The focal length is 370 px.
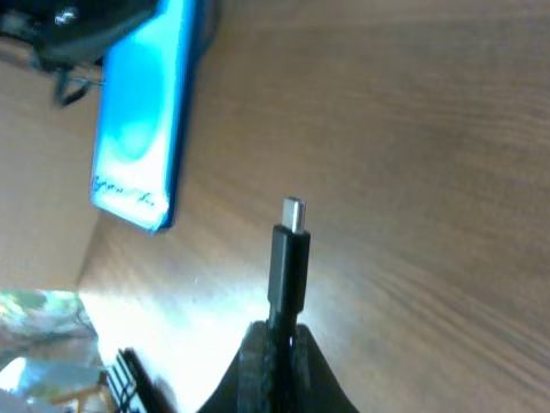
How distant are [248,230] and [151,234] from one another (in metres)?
0.280

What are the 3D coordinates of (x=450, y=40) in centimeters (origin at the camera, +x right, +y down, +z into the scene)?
(17.4, -16.4, 36.0)

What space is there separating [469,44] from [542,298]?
237 millimetres

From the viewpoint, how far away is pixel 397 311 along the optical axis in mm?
337

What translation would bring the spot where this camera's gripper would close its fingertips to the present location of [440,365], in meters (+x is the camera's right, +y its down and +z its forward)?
(0.134, 0.096, 0.205)

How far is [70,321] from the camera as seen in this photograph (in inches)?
82.19

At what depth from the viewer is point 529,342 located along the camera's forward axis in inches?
10.28

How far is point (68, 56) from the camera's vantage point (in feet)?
0.647

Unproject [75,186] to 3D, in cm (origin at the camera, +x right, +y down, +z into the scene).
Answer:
(-44.3, -4.5, 83.5)

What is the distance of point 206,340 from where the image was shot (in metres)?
0.524

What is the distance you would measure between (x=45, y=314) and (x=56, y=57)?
7.425ft

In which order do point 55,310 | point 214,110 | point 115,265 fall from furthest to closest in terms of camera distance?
point 55,310 → point 115,265 → point 214,110

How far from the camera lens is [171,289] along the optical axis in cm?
61.8

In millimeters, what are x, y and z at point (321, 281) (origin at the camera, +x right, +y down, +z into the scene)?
(51, 82, 405)

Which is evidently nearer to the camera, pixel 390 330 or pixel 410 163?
pixel 390 330

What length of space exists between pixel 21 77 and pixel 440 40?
0.742 meters

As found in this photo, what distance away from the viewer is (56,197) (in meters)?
0.822

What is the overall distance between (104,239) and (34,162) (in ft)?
0.713

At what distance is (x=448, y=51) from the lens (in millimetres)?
359

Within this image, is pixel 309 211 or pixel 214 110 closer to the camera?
pixel 309 211

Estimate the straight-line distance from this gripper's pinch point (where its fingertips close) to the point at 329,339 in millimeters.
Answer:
309

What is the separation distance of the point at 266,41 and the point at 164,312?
0.468 metres

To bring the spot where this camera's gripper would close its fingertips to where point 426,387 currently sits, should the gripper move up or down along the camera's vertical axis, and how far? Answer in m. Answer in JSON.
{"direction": "down", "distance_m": 0.116}

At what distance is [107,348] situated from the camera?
0.736 metres

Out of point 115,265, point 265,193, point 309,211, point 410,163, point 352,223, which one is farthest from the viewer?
point 115,265

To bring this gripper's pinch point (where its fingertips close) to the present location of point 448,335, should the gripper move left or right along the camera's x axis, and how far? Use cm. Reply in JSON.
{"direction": "right", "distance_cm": 14.1}

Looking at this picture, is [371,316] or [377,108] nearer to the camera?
[371,316]
